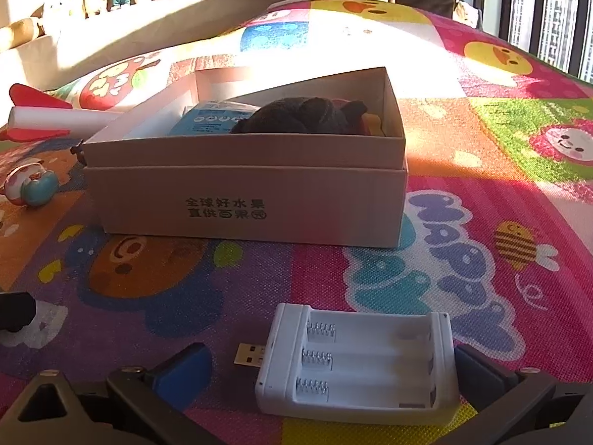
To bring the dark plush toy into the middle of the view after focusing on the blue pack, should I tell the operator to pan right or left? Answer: right
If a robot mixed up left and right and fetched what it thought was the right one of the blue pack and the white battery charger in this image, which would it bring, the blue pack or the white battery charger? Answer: the blue pack
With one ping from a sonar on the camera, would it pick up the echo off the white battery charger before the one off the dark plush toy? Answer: yes
